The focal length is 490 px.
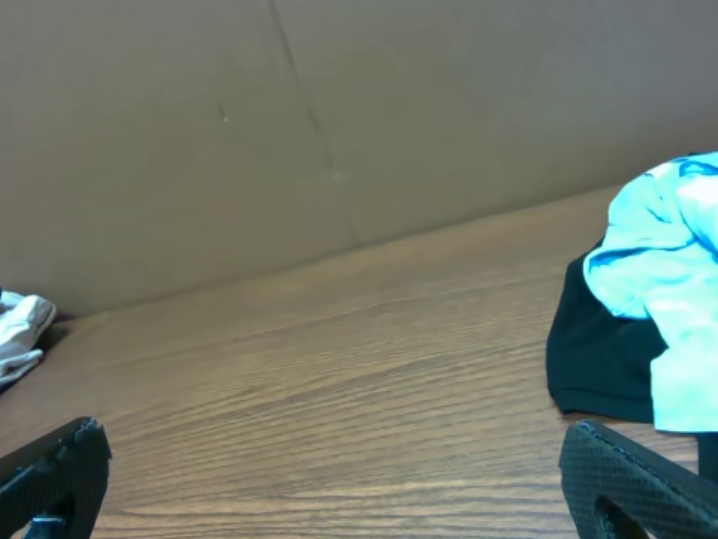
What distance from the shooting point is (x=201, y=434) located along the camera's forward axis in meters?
0.411

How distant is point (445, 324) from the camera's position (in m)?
0.443

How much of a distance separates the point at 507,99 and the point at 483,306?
24.3 cm

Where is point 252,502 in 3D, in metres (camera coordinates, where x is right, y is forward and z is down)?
(-0.074, 0.331, 0.161)

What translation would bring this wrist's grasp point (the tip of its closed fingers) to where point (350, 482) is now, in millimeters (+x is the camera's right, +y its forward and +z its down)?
(0, 225, 106)

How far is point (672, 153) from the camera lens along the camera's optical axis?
559mm

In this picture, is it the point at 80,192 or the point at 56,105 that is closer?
the point at 56,105

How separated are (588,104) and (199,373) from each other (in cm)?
50.7

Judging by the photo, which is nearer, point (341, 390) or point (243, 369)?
point (341, 390)

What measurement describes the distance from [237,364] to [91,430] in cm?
41.9

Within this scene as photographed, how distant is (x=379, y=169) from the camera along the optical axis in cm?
59.1

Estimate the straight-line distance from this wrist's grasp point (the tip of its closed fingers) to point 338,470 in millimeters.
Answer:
259

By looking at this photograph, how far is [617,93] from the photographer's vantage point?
52.9cm

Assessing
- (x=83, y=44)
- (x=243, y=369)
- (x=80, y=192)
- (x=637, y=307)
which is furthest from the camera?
(x=80, y=192)

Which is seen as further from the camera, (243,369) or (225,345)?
(225,345)

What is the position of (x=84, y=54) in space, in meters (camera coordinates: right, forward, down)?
(-0.313, 0.532, -0.245)

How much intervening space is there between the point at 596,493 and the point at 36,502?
0.092 meters

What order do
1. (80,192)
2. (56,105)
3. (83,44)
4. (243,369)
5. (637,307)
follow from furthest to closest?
(80,192) > (56,105) > (83,44) > (243,369) > (637,307)

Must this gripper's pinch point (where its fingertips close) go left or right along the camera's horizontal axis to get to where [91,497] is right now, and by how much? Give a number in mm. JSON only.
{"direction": "left", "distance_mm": 44}

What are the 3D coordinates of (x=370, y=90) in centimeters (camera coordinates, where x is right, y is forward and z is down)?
(1.2, 54.1, -20.0)

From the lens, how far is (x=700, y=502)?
64 millimetres

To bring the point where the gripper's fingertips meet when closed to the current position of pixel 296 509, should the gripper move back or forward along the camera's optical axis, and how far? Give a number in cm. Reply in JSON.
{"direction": "forward", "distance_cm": 21.9}

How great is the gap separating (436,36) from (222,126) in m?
0.262

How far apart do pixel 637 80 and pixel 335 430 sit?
0.472 m

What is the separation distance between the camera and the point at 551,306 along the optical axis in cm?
41.8

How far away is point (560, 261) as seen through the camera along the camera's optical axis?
1.554 ft

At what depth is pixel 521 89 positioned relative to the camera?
532mm
